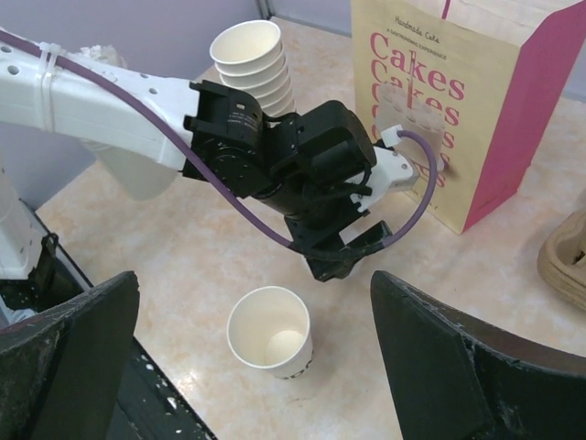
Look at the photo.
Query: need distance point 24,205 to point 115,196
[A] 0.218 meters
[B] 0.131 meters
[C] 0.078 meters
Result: A
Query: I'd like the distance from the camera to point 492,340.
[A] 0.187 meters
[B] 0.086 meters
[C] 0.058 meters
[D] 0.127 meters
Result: B
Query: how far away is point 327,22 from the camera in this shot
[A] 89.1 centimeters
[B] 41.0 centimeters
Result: A
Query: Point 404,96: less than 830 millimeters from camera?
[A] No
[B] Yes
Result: B
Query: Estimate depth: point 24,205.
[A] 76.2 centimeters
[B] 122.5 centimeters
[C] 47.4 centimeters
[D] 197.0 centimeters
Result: A
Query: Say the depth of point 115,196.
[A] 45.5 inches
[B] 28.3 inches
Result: B
